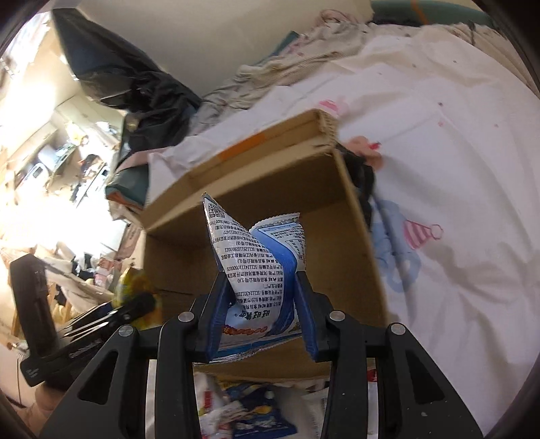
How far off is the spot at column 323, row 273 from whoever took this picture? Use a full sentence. In this image, the depth of the spot at column 323, row 273 is roughly 23.6 cm.
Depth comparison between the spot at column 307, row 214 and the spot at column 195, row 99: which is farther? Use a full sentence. Given the spot at column 307, row 214 and the spot at column 195, row 99, the farther one from the lens is the spot at column 195, row 99.
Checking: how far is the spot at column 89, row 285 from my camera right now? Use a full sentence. Along the camera's viewing axis, the spot at column 89, row 285 is 109.1 cm out.
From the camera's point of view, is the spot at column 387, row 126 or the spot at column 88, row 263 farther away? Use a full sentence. Looking at the spot at column 88, row 263 and the spot at column 387, row 126, the one further back is the spot at column 88, row 263.
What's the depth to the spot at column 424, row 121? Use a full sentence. In this image, the depth of the spot at column 424, row 121 is roughly 23.1 cm.
